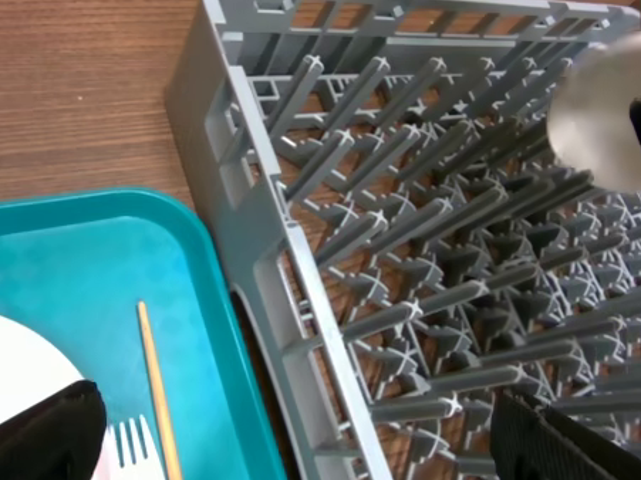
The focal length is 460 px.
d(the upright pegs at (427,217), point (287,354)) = 0.121 metres
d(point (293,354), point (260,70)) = 0.221 metres
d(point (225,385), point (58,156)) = 0.180 metres
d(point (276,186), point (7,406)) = 0.175 metres
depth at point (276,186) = 0.228 metres
